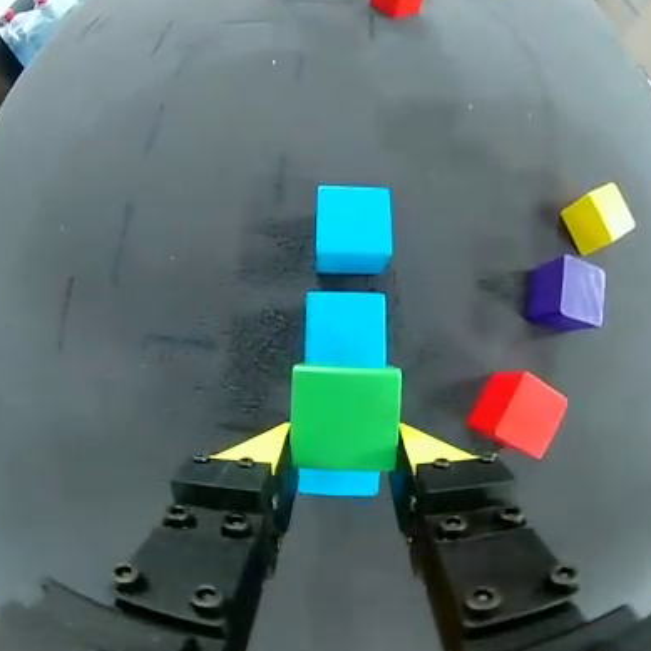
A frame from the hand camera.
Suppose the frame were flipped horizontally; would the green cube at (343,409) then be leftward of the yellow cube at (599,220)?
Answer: No
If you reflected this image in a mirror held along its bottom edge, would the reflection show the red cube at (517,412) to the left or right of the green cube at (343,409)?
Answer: Right
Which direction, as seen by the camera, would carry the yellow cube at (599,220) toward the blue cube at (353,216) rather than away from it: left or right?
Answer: Left
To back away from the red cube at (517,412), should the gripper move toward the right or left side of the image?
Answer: Left
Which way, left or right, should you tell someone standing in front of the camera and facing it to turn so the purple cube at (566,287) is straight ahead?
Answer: Left
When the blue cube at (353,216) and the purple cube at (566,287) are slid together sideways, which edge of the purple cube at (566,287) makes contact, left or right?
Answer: Left
